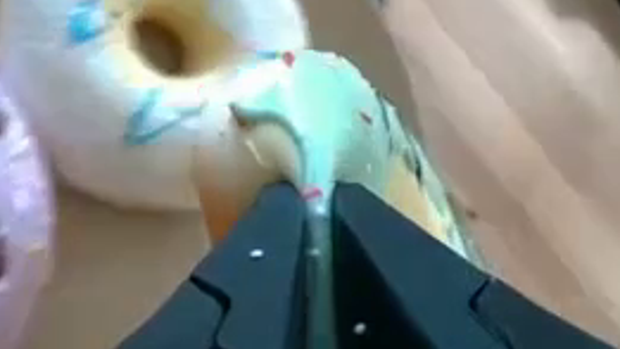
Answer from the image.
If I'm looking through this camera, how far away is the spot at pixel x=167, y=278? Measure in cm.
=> 20.4
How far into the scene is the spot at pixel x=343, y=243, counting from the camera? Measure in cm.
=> 9.3
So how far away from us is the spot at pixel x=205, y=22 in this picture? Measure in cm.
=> 19.9
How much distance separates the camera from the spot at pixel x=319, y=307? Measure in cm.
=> 9.9
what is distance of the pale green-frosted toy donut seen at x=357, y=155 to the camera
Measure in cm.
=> 11.7
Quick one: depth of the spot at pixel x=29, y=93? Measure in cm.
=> 17.3
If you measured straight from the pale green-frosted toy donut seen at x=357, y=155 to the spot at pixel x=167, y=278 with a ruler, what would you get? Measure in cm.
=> 10.2
